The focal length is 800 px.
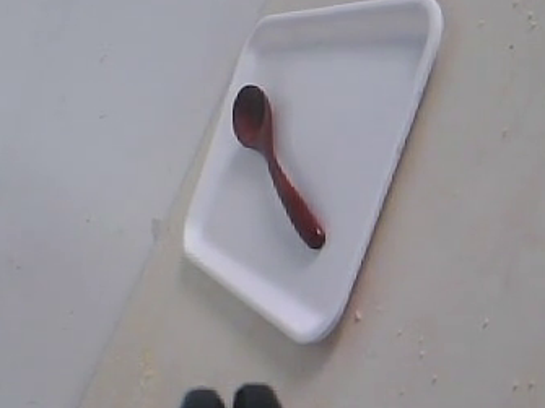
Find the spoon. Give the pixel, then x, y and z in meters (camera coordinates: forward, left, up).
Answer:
(277, 166), at (0.534, -0.003, 0.025)

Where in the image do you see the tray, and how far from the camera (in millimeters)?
[360,70], 492 millimeters

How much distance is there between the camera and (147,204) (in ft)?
2.33

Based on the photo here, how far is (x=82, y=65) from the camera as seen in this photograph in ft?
2.10

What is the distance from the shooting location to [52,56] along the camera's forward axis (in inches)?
24.77

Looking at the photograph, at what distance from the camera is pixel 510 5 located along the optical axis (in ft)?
1.28

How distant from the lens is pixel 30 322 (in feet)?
2.40

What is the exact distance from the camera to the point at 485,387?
32.2 centimetres

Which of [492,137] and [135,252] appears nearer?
[492,137]

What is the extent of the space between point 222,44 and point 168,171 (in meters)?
0.12

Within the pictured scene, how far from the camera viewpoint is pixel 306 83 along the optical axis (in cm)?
55.1

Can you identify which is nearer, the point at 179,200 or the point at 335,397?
the point at 335,397

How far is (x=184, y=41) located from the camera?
0.66 meters

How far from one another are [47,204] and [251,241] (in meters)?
0.23

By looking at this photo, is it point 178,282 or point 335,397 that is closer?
point 335,397

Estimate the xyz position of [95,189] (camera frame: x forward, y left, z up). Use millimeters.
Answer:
(690, 154, 13)

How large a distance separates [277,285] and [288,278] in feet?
0.04

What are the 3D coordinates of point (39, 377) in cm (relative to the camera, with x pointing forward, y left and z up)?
(75.9, 22.5, -16.8)

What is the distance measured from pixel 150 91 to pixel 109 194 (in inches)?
3.90
